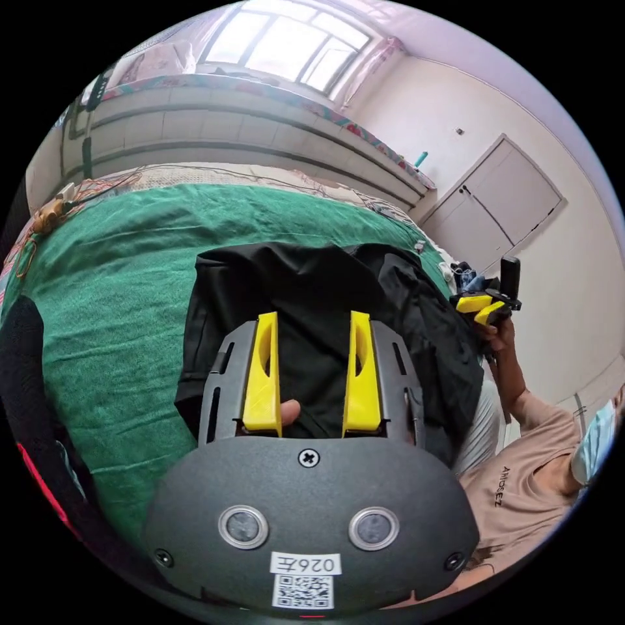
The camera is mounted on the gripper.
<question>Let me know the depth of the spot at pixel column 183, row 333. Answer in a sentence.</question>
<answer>That's 193 millimetres.</answer>
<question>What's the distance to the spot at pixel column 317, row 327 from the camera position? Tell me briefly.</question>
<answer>256 millimetres from the camera.</answer>
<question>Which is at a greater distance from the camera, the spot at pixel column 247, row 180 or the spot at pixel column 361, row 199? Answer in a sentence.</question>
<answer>The spot at pixel column 361, row 199, it's more distant.</answer>
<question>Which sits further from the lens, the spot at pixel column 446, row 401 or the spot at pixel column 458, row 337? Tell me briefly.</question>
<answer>The spot at pixel column 458, row 337, I'd say.</answer>
